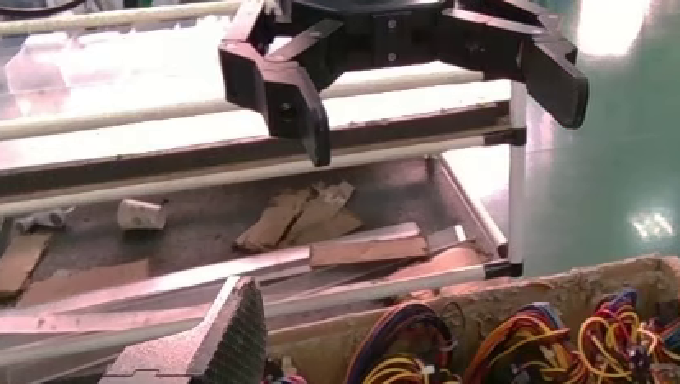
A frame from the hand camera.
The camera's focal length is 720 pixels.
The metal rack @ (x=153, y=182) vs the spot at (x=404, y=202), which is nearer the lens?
metal rack @ (x=153, y=182)

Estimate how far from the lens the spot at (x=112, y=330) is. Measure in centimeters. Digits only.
134

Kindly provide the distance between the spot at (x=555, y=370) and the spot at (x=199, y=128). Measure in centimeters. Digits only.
88

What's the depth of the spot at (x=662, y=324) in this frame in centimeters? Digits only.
46

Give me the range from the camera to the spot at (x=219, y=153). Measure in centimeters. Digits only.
115

